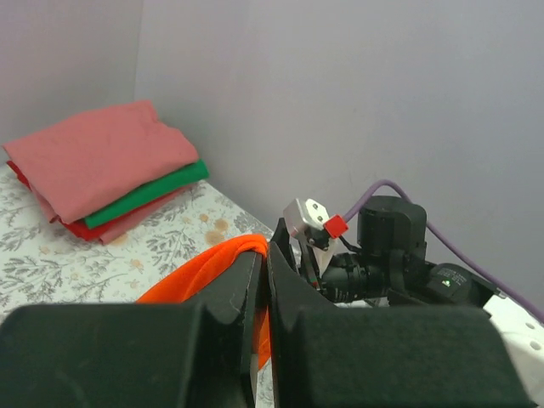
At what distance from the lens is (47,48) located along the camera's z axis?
1.844ft

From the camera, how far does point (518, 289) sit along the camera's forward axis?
1.859ft

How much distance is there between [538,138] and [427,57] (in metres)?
0.188

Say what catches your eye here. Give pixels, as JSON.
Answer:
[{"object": "orange cloth", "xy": [204, 263]}]

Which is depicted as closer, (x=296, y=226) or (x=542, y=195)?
(x=296, y=226)

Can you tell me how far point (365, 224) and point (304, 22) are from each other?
35.8cm

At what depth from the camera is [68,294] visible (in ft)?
1.633

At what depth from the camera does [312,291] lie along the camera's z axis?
8.7 cm

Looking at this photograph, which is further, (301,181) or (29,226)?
(301,181)

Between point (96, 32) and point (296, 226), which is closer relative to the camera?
point (296, 226)

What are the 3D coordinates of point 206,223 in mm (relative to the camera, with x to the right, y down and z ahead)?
(-121, 33, 684)

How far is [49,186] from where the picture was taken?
51.3 centimetres

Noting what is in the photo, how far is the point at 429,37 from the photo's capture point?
458 millimetres

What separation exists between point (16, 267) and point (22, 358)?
0.591m

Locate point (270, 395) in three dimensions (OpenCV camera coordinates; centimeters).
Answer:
(0.1, 4.0, 7.1)

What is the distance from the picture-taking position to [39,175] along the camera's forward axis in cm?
52.6

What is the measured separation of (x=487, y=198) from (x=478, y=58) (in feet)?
0.693

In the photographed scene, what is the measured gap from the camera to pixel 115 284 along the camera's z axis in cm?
53.2
